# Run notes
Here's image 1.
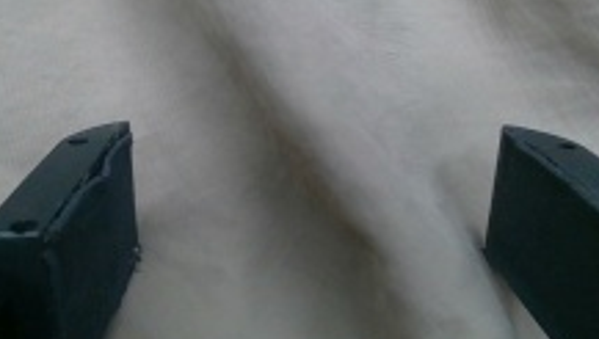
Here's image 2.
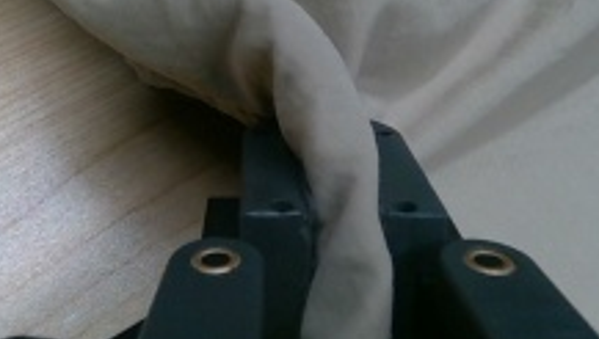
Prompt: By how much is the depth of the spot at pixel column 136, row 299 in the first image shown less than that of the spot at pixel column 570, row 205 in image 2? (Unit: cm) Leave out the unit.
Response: 3.7

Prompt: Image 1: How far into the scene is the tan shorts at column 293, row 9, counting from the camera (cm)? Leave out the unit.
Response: 13.3

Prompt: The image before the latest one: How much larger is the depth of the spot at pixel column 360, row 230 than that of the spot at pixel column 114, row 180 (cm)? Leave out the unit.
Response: 2.0

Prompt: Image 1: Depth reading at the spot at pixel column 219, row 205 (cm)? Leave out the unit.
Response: 11.5

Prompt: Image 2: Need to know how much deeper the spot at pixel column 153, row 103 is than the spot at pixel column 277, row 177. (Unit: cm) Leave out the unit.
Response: 4.9

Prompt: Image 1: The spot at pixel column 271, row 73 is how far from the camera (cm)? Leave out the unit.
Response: 12.3

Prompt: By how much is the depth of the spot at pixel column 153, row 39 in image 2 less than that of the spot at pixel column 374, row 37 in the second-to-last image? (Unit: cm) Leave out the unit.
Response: 4.3

